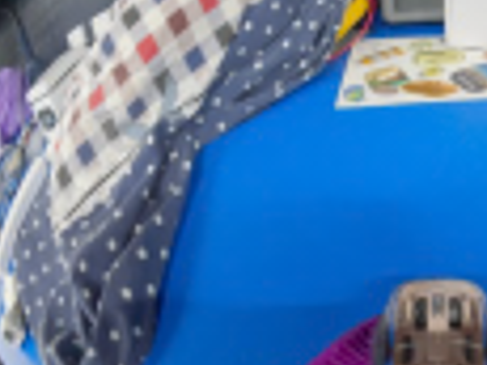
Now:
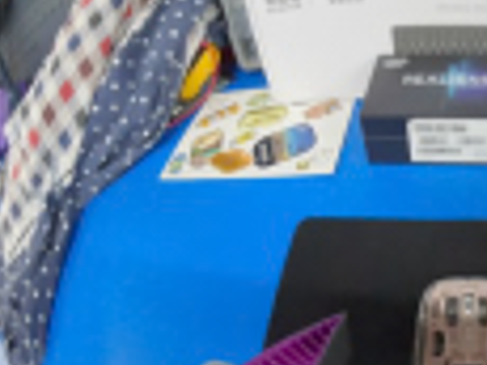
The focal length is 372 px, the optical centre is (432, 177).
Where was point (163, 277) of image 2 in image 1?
[406, 190]
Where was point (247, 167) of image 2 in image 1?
[455, 92]
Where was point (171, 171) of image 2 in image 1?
[350, 99]
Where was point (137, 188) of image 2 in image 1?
[302, 119]
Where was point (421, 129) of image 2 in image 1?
out of view
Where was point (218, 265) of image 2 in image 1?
[478, 168]
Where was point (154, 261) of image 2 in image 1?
[381, 177]
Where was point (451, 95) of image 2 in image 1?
out of view
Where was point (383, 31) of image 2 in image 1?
out of view
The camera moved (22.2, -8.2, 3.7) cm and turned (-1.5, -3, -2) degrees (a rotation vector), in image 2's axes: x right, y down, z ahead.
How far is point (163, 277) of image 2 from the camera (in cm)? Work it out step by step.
Match in image 1: (406, 190)
Lens distortion: too large to triangulate
Estimated depth ≈ 24.1 cm
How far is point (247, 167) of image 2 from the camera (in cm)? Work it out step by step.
Match in image 1: (455, 92)
Lens distortion: too large to triangulate
Estimated depth ≈ 32.3 cm
